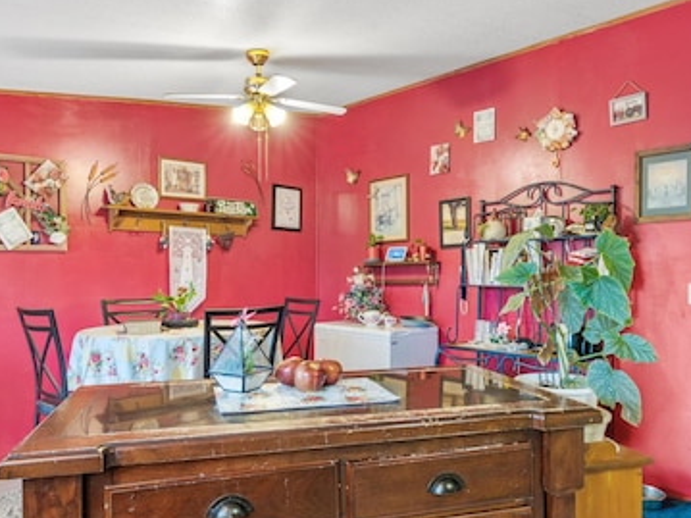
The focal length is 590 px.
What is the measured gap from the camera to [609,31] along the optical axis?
3.36 meters

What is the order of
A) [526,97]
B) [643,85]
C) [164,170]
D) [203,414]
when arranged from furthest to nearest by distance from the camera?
1. [164,170]
2. [526,97]
3. [643,85]
4. [203,414]

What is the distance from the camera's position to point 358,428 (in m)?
1.21

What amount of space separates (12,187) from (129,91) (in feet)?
3.37

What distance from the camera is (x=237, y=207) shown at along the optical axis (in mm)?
4851

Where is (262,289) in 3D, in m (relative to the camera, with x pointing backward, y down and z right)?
(-5.06, 0.27, -0.71)

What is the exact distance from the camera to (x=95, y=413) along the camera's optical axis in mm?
1305

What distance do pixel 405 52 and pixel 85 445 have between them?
3306mm

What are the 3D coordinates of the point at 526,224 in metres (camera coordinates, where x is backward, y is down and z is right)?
(-3.67, -0.22, 1.15)

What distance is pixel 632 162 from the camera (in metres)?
3.25

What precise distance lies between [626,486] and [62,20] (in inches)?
129

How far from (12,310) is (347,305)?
7.77 ft

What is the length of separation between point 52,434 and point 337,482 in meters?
0.57

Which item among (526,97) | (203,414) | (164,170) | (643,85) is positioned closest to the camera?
(203,414)

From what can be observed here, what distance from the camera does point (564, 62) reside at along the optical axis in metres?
3.57

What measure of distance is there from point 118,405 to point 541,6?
293 cm

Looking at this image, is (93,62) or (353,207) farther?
(353,207)

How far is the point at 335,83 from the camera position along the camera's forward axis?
14.5ft

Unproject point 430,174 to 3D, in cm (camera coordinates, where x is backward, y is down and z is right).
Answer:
(-444, -64, 65)

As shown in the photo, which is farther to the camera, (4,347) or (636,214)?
(4,347)

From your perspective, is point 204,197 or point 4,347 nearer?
point 4,347

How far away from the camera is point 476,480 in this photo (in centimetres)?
130

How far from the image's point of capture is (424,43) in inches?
143
